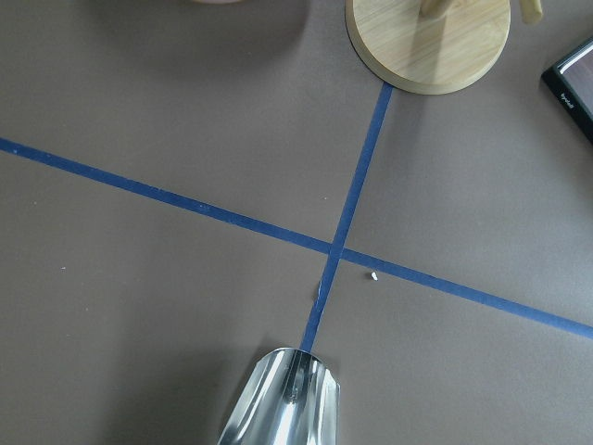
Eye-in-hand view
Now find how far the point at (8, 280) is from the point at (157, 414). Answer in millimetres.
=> about 165 millimetres
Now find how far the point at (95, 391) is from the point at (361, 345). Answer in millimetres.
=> about 223 millimetres
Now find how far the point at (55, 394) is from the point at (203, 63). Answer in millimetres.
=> about 304 millimetres
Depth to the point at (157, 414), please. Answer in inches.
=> about 13.8 inches
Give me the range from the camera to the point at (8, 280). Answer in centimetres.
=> about 35.3 centimetres
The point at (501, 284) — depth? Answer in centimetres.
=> about 37.6 centimetres
